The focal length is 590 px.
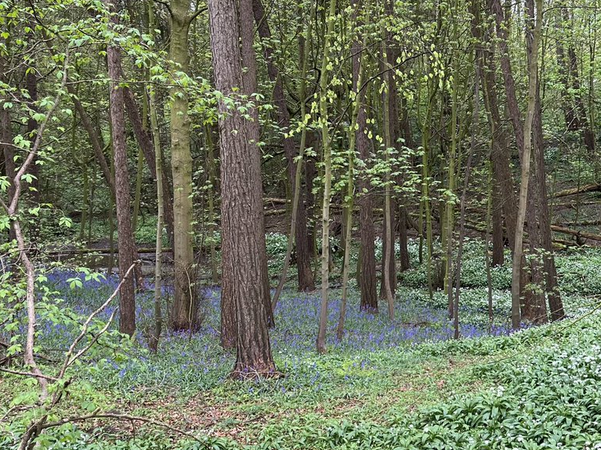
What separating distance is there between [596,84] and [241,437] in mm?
36194

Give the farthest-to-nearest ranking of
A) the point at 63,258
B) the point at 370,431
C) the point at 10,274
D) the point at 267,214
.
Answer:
the point at 267,214 → the point at 63,258 → the point at 370,431 → the point at 10,274

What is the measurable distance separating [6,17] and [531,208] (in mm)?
12398

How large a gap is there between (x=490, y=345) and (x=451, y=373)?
2.51 metres

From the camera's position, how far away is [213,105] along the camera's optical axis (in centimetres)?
808

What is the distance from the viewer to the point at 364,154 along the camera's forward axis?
15.0 meters

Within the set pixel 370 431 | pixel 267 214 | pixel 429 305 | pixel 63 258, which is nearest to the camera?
pixel 370 431

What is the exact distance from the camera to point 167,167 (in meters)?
24.9

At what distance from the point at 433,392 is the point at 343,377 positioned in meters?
1.83

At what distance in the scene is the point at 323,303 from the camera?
1185 cm

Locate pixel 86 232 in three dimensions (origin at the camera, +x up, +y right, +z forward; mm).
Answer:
(-382, -10423, 28179)

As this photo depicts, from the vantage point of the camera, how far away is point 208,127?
19.3 metres

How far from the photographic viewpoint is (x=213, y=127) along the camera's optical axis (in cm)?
2043

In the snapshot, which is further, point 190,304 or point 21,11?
point 190,304

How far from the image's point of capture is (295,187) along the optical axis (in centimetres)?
1562

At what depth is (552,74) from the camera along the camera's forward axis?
24.1 meters

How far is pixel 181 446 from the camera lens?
20.7ft

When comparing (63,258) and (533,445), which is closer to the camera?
(533,445)

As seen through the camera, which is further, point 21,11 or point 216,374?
point 216,374

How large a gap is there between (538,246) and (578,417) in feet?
29.9

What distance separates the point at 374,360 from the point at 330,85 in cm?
535

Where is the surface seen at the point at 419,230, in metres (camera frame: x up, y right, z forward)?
(-0.23, 4.84, 24.24)

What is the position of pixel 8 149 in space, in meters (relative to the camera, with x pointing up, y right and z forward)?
(1.94, -7.54, 14.86)
